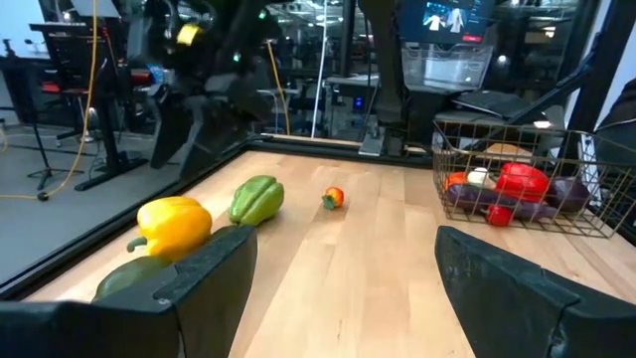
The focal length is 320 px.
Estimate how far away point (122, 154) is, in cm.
311.2
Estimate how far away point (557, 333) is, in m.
0.059
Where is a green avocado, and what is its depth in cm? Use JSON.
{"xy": [144, 267], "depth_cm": 31.3}
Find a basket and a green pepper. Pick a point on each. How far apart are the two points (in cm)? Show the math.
Basket: at (583, 207), depth ≈ 54.6 cm
Green pepper: at (259, 195), depth ≈ 46.6 cm
Gap across the image ≈ 54.0 cm
Depth gap = 54.6 − 46.6 = 8.0 cm
Distance = √(gap across the image² + depth gap²) = √(54.0² + 8.0²) = 54.6 cm
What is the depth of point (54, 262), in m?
0.354
